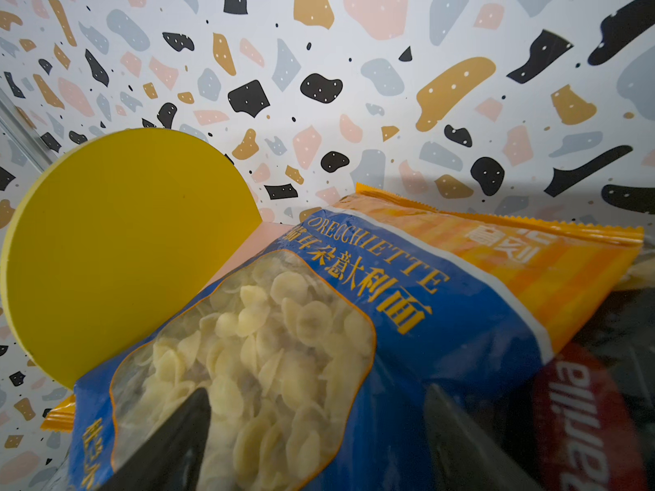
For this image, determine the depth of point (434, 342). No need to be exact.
11 cm

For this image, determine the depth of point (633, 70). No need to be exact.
22 cm

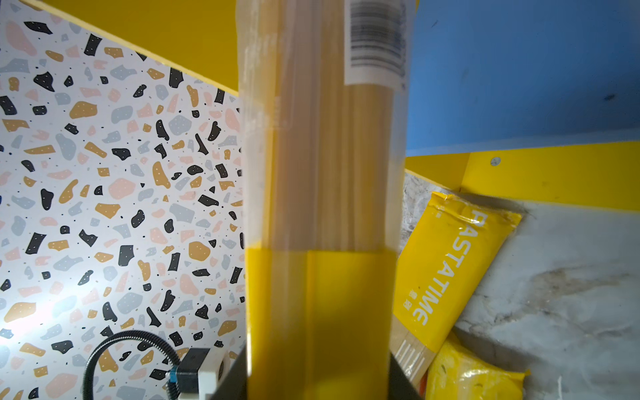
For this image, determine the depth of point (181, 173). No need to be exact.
68 cm

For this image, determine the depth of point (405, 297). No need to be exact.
27 cm

